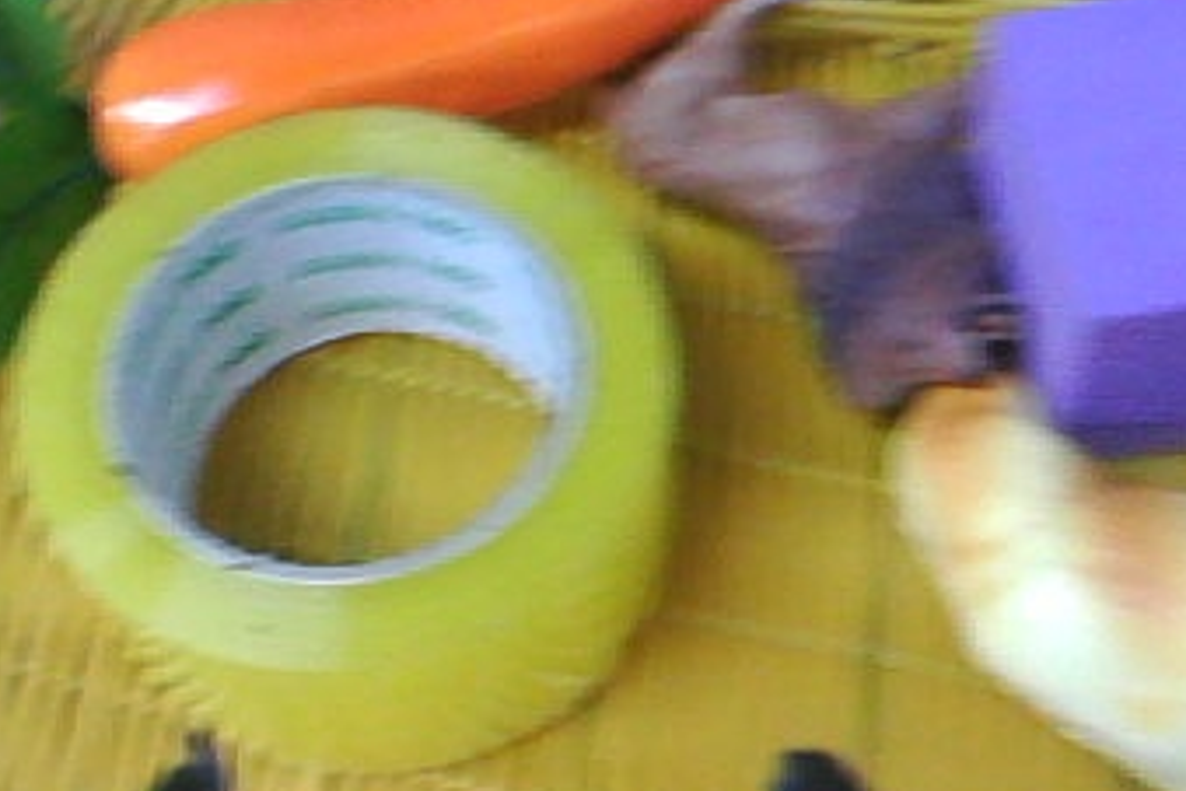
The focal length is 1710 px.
the yellow roll at (x=309, y=232) width estimate: 11cm
viewer distance to the yellow roll at (x=309, y=232): 32cm
